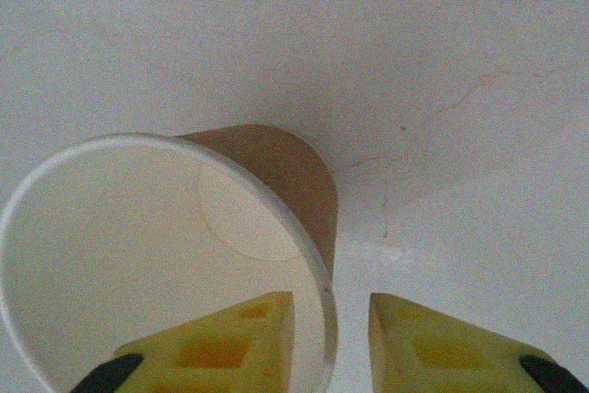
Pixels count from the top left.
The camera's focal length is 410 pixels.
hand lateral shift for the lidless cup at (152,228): Left: 6.5 cm.
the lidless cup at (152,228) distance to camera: 14.7 cm.
